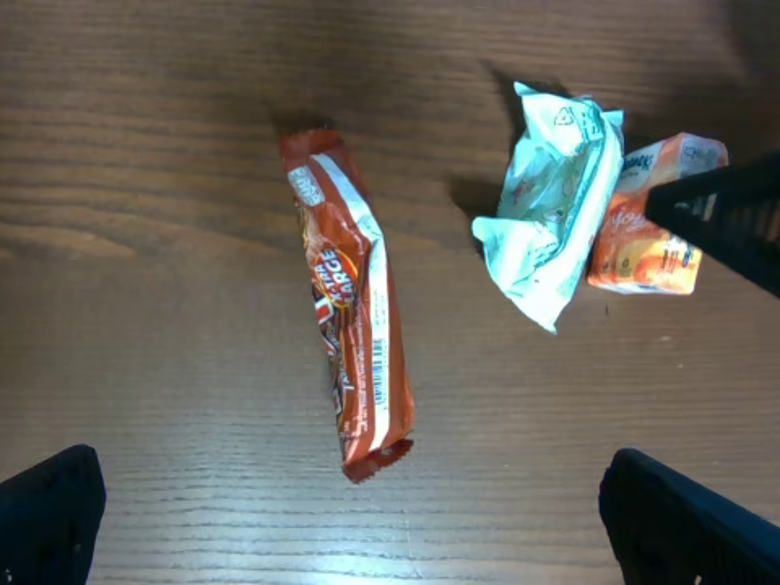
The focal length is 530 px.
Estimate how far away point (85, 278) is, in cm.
27.0
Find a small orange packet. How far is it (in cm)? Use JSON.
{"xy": [645, 260], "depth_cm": 24.8}
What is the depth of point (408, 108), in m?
0.29
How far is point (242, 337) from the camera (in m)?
0.28
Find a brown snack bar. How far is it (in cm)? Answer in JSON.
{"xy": [346, 254], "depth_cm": 25.6}
